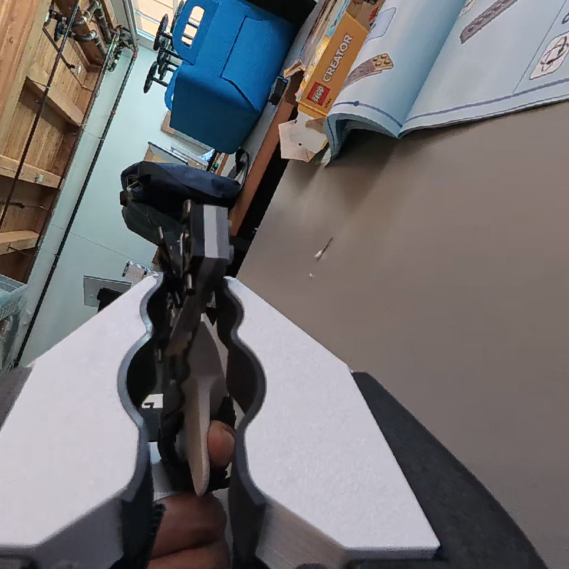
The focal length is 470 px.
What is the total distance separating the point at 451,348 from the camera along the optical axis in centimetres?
18.2

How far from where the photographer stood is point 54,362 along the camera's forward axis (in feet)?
0.285

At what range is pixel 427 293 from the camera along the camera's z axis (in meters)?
0.213

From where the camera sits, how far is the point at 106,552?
0.064 m

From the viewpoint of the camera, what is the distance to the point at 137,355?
0.096 m

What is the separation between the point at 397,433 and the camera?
3.38 inches

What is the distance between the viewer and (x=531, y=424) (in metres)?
0.139

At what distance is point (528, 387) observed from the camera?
0.146 m

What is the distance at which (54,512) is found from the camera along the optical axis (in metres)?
0.060
